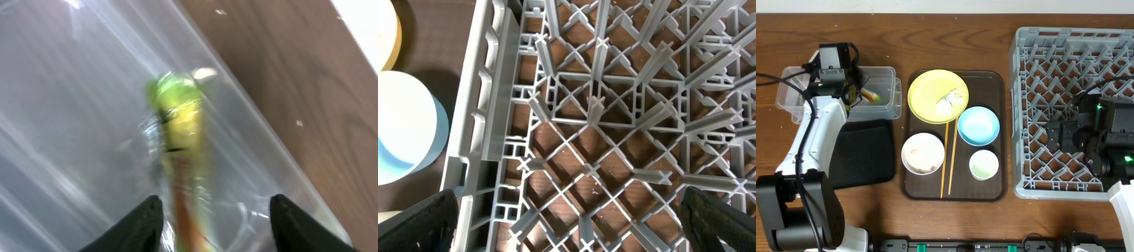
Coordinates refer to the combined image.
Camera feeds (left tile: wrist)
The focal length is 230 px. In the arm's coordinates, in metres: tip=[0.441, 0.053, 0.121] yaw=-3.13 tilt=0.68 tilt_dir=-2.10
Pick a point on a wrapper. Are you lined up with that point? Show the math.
Wrapper: pixel (176, 133)
Going straight down, the gripper lands at: (161, 177)
Offset right in the image ≈ 0.013 m
Offset up in the image ≈ 0.041 m
Image right, in the arm's axes = (cos(yaw), sin(yaw)) = (cos(-3.13), sin(-3.13)) = (-1.000, -0.012)
Image up, in the arm's axes = (-sin(yaw), cos(yaw)) = (0.012, -1.000)
Move = offset right × image right + offset up × image up = 0.013 × (-1.000, -0.012) + 0.041 × (0.012, -1.000) = (-0.013, -0.041) m
New position = tip + move = (0.441, 0.053) + (-0.013, -0.041) = (0.428, 0.012) m
Distance to move = √((-0.013)² + (-0.041)²) = 0.043 m
Lined up (within 0.02 m)? 0.043 ≥ 0.02, so no
